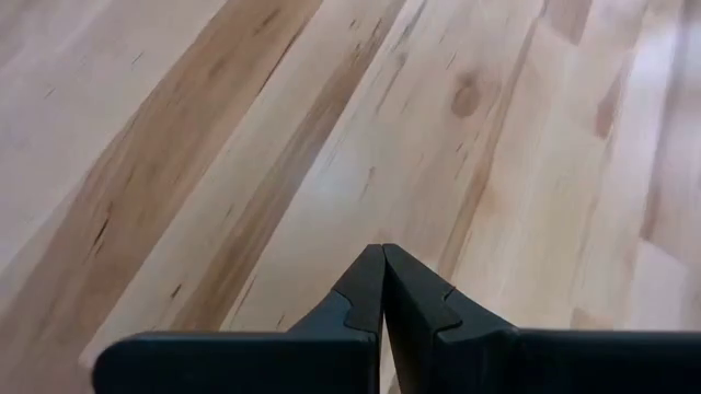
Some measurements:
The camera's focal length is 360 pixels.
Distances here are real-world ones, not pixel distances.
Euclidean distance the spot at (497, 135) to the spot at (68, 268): 243 mm
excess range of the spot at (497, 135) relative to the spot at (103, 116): 62 mm
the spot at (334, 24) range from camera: 216 mm
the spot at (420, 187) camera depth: 207 mm
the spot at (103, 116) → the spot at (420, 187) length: 167 mm
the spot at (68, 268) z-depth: 152 mm
